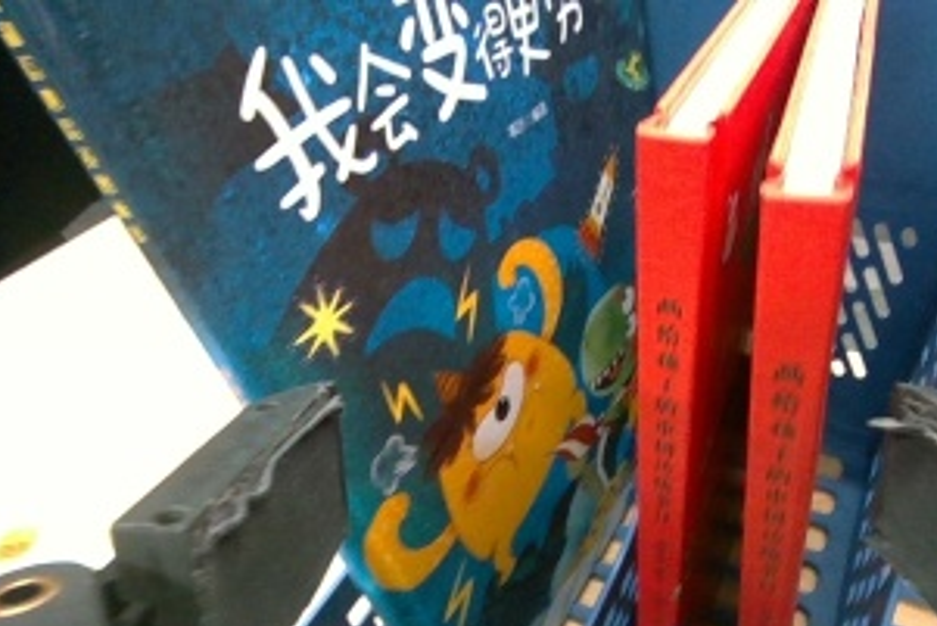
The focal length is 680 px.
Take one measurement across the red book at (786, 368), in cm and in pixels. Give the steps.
True size: about 1.1 cm
Endpoints: (753, 364), (827, 375)
Apparent size = sqrt((827 - 753)^2 + (375 - 364)^2) = 75 px
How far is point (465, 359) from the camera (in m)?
0.205
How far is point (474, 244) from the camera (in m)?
0.200
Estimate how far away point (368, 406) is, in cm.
17.4
